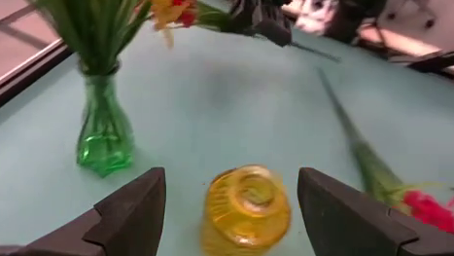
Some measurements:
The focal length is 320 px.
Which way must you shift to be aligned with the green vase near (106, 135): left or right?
left
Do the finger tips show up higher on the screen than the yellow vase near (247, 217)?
Yep.
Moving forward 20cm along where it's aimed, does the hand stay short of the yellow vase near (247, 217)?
Nope.
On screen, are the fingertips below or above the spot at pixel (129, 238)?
Above.
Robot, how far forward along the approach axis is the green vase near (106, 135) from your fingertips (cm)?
19.7
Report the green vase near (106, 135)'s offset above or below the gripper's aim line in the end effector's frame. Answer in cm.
5.8 down
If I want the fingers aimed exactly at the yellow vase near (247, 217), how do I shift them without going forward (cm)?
1.9 right, then 8.3 down
